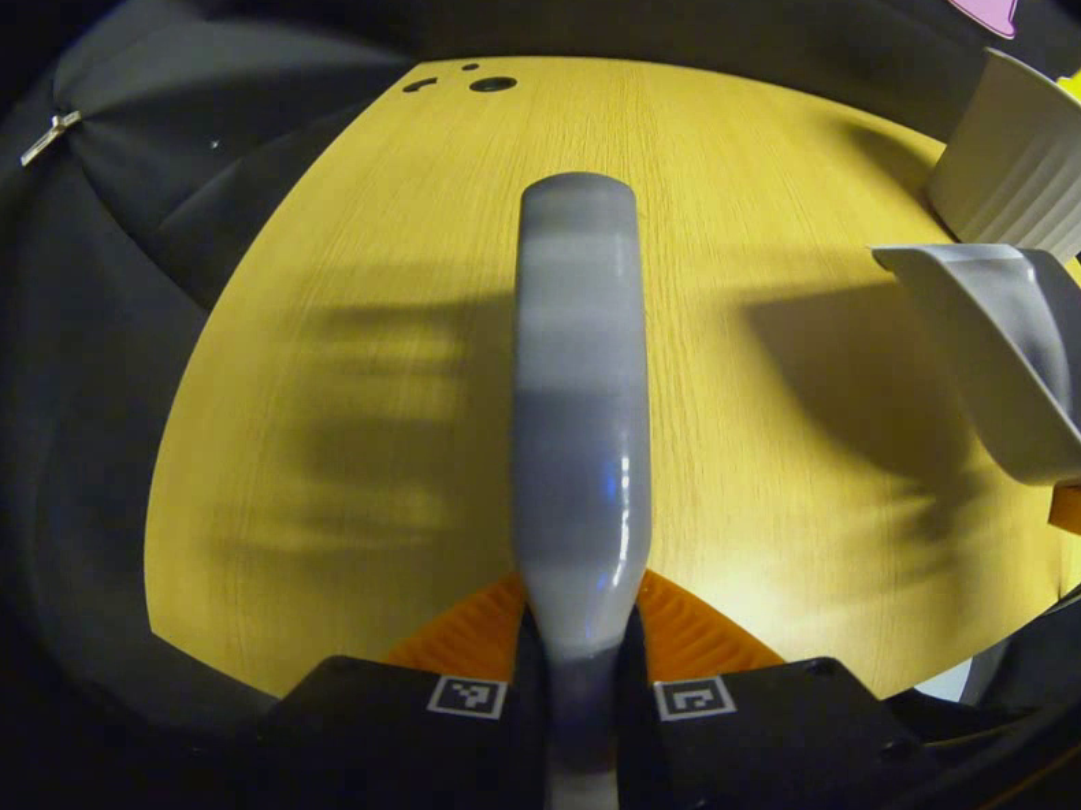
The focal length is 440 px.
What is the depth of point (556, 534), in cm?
9.5
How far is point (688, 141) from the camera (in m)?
0.344
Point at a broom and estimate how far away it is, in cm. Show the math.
Pixel: (580, 392)
Edge pixels: (513, 514), (650, 514)
Span in the image = 650 − 513 = 137 px
Actual span ≈ 3.3 cm
Distance from the camera = focal length × actual span / span in the image = 440 × 3.3 / 137 = 10.6 cm
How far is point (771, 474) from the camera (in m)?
0.202
